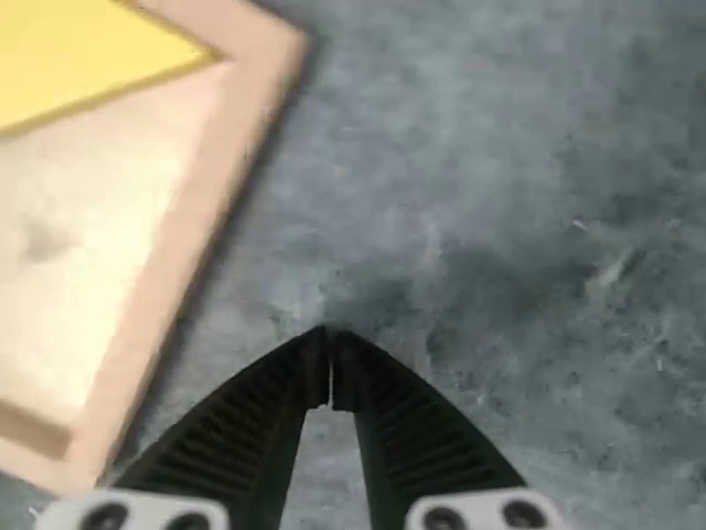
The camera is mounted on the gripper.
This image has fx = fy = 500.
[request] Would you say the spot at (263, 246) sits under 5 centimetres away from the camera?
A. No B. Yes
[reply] A
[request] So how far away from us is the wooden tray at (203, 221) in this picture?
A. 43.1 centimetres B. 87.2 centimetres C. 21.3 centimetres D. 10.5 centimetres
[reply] D
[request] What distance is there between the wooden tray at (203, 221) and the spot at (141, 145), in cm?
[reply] 2.1 centimetres
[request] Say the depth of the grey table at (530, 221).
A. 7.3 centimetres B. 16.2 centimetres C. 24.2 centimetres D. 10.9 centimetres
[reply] D
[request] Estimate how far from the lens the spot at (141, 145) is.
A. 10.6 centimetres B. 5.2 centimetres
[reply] A
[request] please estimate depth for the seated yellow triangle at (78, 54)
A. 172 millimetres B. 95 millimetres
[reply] B
